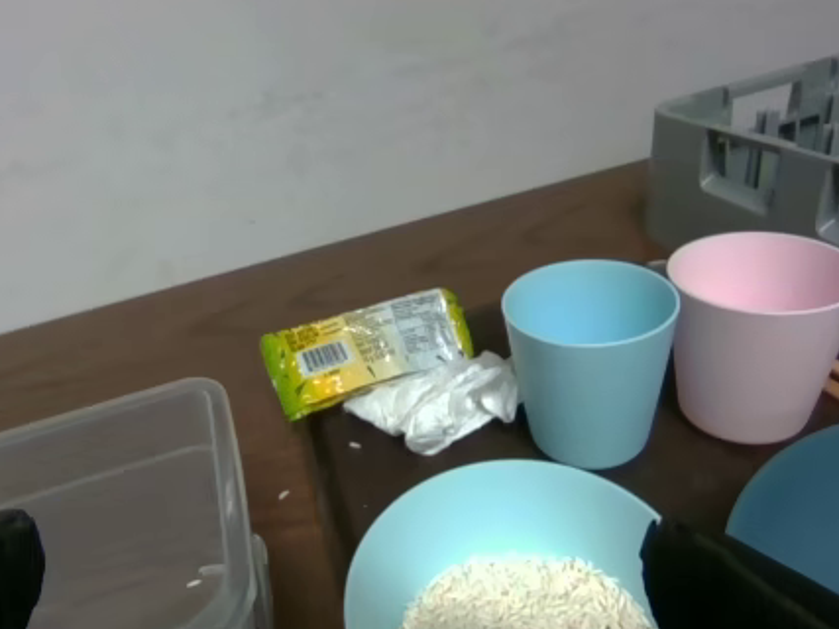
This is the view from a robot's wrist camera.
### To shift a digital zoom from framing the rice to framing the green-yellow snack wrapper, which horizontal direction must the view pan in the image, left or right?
left

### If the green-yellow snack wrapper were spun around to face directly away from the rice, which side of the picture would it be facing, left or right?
left

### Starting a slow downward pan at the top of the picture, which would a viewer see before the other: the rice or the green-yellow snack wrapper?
the green-yellow snack wrapper

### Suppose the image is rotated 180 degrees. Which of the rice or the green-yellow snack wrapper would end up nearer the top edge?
the rice

